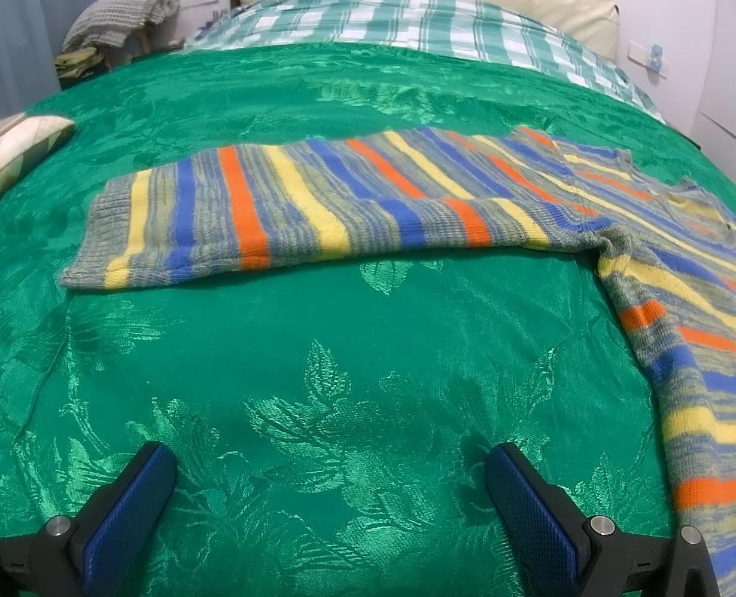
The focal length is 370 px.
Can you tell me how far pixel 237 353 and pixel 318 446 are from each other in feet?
0.136

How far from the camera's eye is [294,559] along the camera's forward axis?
7.7 cm

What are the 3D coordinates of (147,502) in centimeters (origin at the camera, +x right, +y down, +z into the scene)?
(-5.4, 4.9, 6.8)

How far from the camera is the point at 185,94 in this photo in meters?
0.328

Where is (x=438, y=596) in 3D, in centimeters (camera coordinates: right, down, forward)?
(2.1, 7.8, 7.2)

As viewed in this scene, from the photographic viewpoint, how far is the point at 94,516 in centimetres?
4.9

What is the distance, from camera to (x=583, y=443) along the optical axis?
0.350 feet

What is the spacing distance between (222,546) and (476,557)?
71 millimetres

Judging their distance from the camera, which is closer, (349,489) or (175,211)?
(349,489)

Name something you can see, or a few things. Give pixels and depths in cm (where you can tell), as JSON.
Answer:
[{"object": "striped knit sweater", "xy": [723, 327]}, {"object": "checked green blanket", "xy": [395, 23], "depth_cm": 96.6}, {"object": "green bedspread", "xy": [274, 375], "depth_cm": 11.2}]

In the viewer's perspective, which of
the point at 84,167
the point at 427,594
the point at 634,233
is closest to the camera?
the point at 427,594

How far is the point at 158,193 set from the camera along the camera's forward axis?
0.168 m

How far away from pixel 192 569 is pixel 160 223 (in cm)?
14.5

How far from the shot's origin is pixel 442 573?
77 millimetres

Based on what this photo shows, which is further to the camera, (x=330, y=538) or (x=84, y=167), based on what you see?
(x=84, y=167)

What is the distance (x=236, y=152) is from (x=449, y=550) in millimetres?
226

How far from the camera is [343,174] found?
7.42 inches

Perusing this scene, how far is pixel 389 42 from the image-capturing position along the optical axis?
0.907 metres
